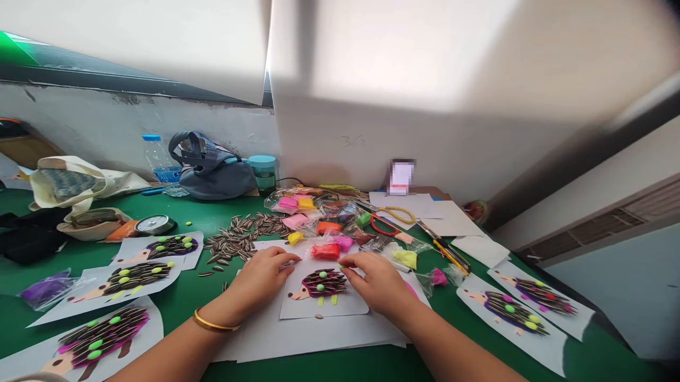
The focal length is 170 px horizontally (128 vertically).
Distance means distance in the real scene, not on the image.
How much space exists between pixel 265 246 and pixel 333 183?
364 millimetres

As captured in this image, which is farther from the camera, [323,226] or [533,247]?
[533,247]

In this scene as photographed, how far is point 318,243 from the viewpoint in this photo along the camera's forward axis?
400mm

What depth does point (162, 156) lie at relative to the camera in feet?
1.52

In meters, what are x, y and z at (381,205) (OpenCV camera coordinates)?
(0.162, 0.051, 0.565)

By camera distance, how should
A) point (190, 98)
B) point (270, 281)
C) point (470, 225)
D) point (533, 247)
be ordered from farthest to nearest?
point (533, 247)
point (470, 225)
point (190, 98)
point (270, 281)

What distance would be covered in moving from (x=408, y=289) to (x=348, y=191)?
432 millimetres

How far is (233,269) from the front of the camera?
347mm

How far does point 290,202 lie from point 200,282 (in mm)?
279

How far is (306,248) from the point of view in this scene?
39.4 centimetres

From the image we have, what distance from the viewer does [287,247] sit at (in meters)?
0.40

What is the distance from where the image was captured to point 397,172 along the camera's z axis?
1.881ft

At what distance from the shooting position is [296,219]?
45.9 cm

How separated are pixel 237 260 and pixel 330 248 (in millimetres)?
202

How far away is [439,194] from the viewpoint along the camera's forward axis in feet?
2.08

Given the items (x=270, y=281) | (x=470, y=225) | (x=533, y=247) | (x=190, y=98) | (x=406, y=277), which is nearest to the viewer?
(x=270, y=281)

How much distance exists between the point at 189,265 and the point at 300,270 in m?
0.22

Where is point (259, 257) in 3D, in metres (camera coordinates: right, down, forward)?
(-0.142, 0.162, 0.324)

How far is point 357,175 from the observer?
0.63 metres

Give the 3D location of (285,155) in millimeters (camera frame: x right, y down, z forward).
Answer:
(-153, -165, 541)

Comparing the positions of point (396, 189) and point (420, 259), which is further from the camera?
point (396, 189)

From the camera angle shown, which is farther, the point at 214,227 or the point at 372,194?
the point at 372,194

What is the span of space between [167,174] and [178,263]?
33.3cm
